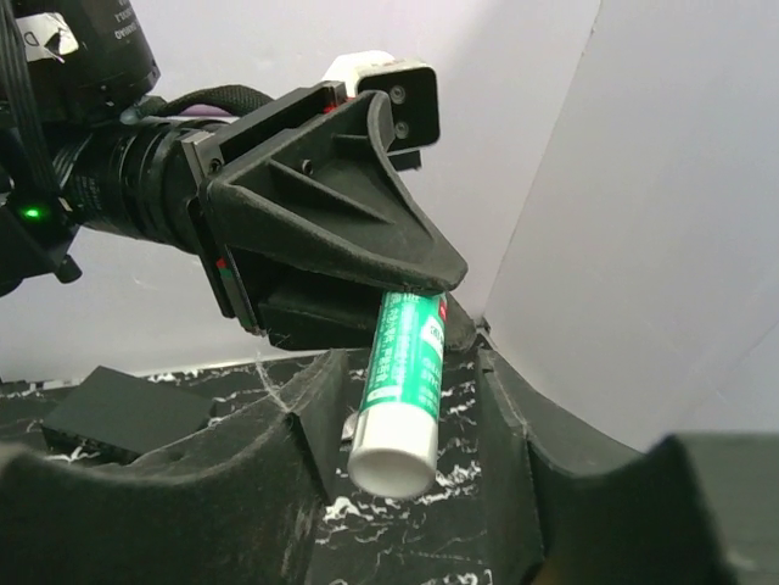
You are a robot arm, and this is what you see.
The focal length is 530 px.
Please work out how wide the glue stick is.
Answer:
1.8 cm.
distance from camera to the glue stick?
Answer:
12.6 cm.
